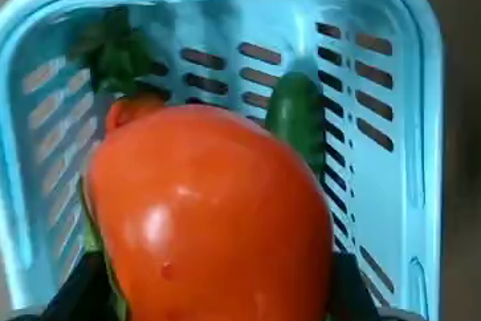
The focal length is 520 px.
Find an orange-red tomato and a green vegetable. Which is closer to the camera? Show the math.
Orange-red tomato: at (211, 252), depth: about 12.4 cm
Green vegetable: at (292, 116), depth: about 34.3 cm
Compare the depths: 12.4 < 34.3
Closer: orange-red tomato
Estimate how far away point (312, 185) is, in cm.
14.4
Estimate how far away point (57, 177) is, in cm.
25.8
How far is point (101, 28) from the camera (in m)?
0.30
